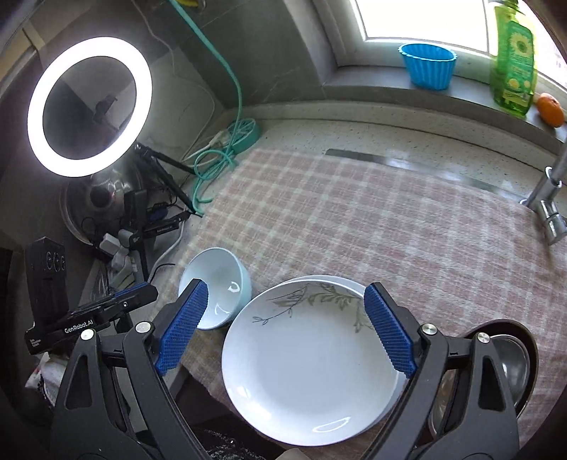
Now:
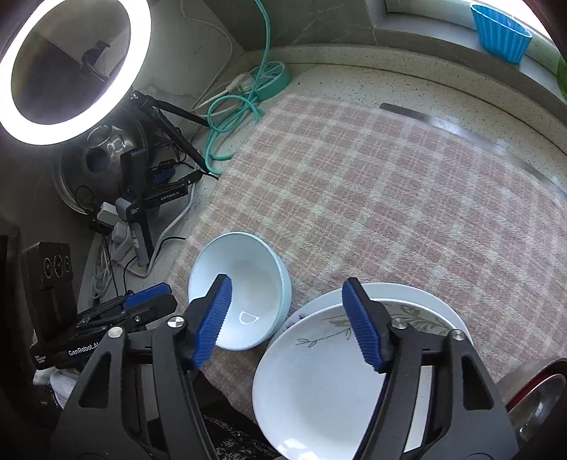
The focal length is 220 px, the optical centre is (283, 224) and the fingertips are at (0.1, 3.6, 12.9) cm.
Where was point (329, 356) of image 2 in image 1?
[278, 332]
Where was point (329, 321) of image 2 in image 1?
[272, 301]
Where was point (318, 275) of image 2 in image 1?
[272, 279]
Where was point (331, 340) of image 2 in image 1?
[278, 318]
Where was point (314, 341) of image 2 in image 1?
[267, 319]
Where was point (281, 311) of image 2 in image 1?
[240, 300]
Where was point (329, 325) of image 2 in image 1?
[274, 306]
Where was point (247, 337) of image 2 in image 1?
[216, 321]
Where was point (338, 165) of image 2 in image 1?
[287, 200]
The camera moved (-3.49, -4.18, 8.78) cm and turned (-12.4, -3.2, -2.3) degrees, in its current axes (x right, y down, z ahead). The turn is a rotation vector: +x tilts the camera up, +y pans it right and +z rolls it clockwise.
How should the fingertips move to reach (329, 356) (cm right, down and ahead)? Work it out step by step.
Match in image 1: (278, 332)
Lens distortion: too large to triangulate
Depth by eye: about 15.9 cm
Right of the camera: about 3.9 cm
Down from the camera: about 11.3 cm
From the fingertips = (right, down, depth) - fingertips = (3.9, 11.3, 15.9) - (0.1, 3.6, 12.9) = (3.8, 7.7, 3.0) cm
Is that point where the fingertips would close? no
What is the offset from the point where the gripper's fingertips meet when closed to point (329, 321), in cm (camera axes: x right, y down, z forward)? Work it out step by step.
Match in image 1: (272, 301)
Lens distortion: small
Corrected for the turn = (272, 301) rotated by (12.4, 3.2, 2.3) degrees = (283, 250)
Shift in y = 250 - 321 = -71 px
Pixels from centre = 250 - 224 = 26 px
Depth = (focal length * move down - pixels from centre * move ahead) / shift = (220 * (-4.18) - 26 * 8.78) / (-71) = (-919.6 - 228.28) / (-71) = -1147.88 / (-71) = 16.2 cm
Right of the camera: about 3.6 cm
Down from the camera: about 7.8 cm
From the fingertips = (right, down, depth) - fingertips = (3.6, 7.8, 16.2) - (0.1, 3.6, 12.9) = (3.5, 4.2, 3.3) cm
Is that point where the fingertips would close? no
